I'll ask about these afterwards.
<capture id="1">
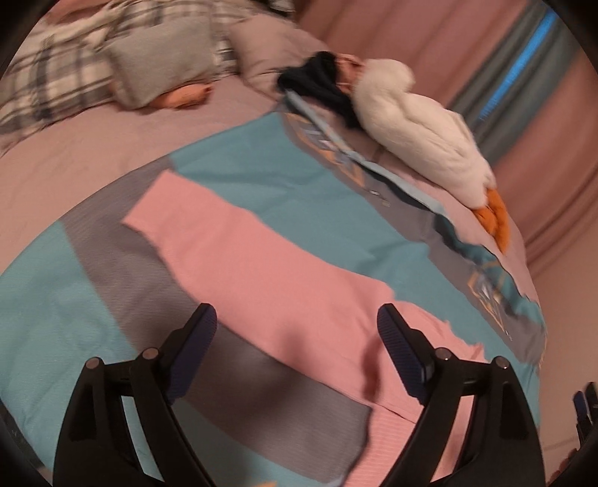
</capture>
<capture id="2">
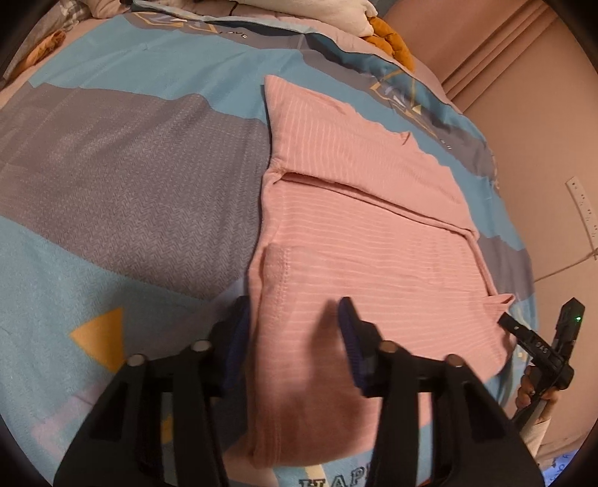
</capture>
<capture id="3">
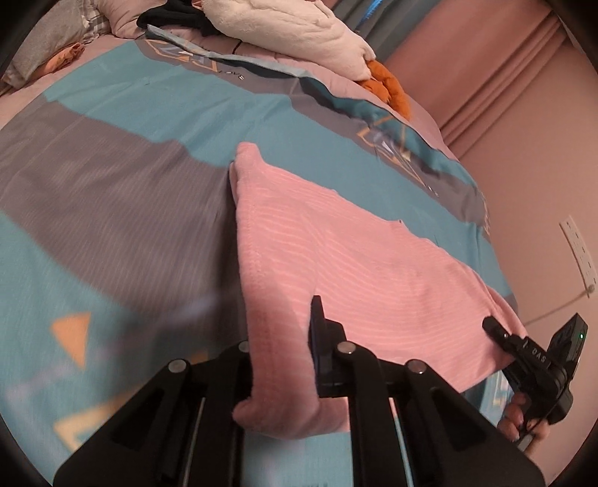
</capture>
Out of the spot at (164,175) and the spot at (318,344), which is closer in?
spot at (318,344)
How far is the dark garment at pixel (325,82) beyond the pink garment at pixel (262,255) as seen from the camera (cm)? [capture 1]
20.2
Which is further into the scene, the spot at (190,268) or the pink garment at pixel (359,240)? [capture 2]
pink garment at pixel (359,240)
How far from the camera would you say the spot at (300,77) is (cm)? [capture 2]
27.1
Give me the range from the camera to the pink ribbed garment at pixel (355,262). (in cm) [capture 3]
18.2
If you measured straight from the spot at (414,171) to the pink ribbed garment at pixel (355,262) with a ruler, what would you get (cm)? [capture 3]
49.5
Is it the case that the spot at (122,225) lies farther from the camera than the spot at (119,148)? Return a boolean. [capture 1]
False
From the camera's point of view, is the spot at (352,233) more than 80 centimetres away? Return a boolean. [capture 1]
False
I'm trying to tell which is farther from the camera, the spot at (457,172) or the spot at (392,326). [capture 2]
spot at (457,172)
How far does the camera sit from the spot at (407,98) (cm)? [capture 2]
46.9
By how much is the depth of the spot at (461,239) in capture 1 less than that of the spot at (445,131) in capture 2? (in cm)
7.2
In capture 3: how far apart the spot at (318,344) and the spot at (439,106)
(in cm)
155.9
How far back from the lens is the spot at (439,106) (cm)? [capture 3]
103.5
